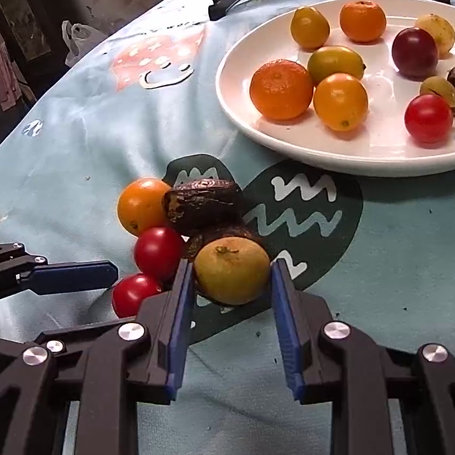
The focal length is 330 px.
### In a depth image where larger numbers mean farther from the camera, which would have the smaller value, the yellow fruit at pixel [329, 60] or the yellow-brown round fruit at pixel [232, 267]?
The yellow-brown round fruit.

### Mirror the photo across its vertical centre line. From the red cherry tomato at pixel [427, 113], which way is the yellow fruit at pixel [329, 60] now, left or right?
Right.

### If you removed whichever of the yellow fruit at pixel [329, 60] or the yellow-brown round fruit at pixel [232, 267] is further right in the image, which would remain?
The yellow-brown round fruit.

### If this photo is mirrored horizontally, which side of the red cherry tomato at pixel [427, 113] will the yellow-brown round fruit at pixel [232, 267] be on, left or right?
Right.

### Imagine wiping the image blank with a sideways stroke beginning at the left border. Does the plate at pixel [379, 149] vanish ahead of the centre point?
No.

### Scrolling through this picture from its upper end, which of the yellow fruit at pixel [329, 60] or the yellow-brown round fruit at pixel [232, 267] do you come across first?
The yellow fruit.

